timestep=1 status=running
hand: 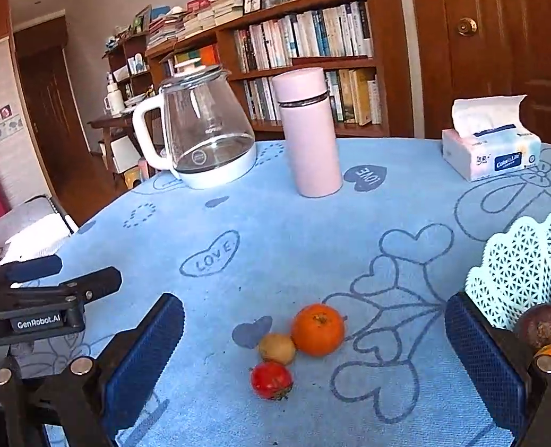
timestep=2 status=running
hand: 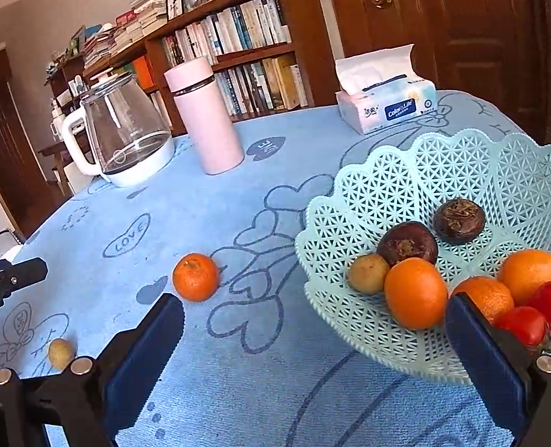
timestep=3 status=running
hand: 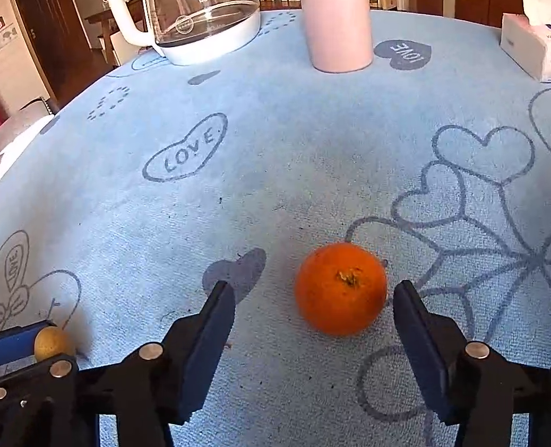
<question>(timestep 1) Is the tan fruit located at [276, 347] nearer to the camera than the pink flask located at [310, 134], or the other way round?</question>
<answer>The tan fruit</answer>
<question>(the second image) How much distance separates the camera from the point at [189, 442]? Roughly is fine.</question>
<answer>16 centimetres</answer>
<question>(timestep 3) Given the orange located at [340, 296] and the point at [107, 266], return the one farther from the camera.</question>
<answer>The point at [107, 266]</answer>
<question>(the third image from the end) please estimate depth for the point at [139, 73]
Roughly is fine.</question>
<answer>222 centimetres</answer>
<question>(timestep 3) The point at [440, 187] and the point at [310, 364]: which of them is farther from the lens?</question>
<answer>The point at [440, 187]</answer>
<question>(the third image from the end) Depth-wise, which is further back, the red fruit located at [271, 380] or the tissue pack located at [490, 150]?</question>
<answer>The tissue pack</answer>
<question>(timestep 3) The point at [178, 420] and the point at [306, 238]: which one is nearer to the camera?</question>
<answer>The point at [178, 420]</answer>
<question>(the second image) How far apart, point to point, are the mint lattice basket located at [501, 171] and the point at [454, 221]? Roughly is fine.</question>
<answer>7 centimetres</answer>
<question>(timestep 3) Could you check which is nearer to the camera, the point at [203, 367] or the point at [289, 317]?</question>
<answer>The point at [203, 367]</answer>
